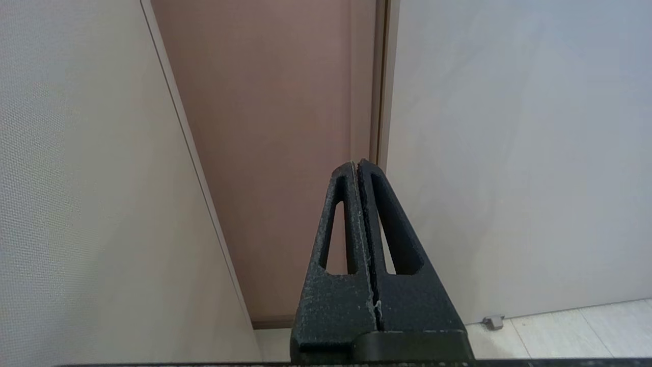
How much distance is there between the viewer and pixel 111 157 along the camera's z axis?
303 millimetres

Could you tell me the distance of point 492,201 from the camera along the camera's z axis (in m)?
0.624

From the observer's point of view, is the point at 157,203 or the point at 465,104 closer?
the point at 157,203

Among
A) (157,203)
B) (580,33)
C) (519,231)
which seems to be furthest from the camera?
(519,231)

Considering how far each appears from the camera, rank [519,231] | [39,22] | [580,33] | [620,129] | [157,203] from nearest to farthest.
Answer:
[39,22]
[157,203]
[580,33]
[620,129]
[519,231]

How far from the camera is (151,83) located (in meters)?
0.390

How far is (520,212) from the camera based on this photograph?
645mm

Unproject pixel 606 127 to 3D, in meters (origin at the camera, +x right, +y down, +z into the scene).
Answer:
(0.467, -0.101, 0.544)

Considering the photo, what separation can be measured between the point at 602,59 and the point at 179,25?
2.042 feet

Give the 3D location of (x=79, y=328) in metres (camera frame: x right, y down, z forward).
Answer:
(-0.186, 0.106, 0.247)

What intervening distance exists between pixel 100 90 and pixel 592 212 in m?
0.838

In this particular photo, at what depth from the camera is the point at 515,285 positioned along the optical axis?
0.784 meters

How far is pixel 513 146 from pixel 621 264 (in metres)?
0.493

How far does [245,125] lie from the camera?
0.577 m

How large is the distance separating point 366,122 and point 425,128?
0.334ft

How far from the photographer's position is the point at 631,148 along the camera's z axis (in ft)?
1.879

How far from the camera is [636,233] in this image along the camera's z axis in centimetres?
70.5

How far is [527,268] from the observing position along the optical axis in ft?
2.465

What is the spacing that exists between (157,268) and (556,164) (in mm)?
649

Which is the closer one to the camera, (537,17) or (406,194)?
(537,17)

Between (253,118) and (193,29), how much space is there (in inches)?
6.25

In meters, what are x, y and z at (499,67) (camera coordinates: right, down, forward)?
(0.250, -0.174, 0.474)

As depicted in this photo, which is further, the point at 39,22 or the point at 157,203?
the point at 157,203
